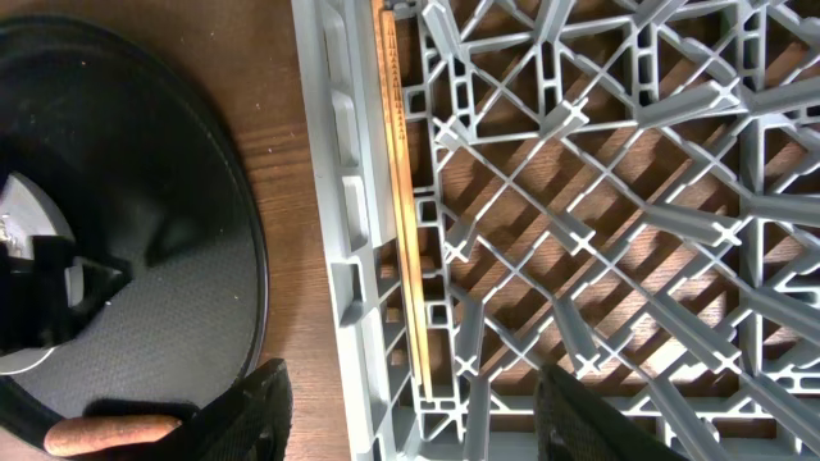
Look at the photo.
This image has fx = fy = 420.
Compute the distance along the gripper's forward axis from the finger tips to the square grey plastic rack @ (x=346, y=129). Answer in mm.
About 135 mm, forward only.
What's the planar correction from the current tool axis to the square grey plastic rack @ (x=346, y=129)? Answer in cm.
Move the gripper 3.0 cm left and 3.1 cm up.
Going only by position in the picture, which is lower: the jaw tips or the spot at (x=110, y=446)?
The spot at (x=110, y=446) is lower in the picture.
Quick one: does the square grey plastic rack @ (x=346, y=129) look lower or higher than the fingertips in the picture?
The square grey plastic rack @ (x=346, y=129) is higher in the picture.
